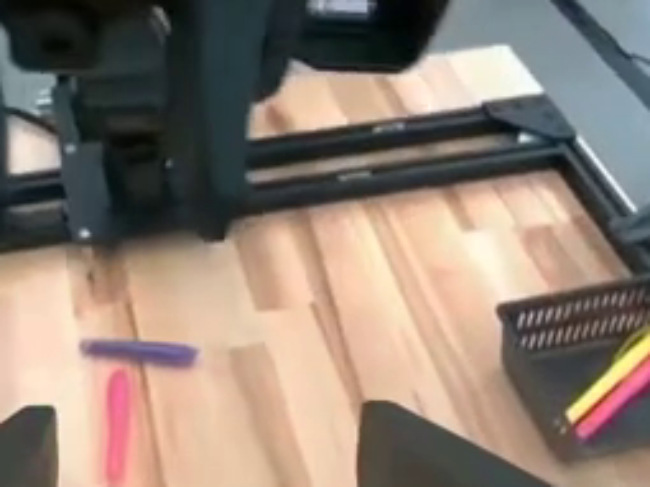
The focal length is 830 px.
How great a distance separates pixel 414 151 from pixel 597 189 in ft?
0.50

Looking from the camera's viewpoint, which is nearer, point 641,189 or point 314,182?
point 314,182

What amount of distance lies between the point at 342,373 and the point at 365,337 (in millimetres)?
39

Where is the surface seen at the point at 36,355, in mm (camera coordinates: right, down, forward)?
(-215, 84, 588)

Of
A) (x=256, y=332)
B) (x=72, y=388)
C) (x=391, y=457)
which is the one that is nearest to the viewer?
(x=391, y=457)

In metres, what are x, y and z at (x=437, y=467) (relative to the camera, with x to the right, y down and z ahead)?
(0.011, 0.023, 0.088)

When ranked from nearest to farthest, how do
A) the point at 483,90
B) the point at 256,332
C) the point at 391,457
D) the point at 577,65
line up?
the point at 391,457 < the point at 256,332 < the point at 483,90 < the point at 577,65

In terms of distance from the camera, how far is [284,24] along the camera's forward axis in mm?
183

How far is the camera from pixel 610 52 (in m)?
2.51

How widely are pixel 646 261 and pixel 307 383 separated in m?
0.29

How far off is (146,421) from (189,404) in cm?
3.4

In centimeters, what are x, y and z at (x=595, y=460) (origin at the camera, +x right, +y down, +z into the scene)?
(17.3, 14.5, 58.9)

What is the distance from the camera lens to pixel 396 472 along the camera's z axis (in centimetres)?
9.5

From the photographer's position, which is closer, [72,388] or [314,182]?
[72,388]

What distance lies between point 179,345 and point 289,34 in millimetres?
447

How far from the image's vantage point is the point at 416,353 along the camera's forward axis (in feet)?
2.07

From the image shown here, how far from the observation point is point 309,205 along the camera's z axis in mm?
727

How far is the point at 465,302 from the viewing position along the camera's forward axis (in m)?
0.67

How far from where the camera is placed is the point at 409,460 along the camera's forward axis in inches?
3.63

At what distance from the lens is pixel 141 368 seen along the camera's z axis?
59.1cm

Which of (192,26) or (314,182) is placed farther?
(314,182)

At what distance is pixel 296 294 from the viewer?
0.66 meters

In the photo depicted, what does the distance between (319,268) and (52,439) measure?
58.9cm
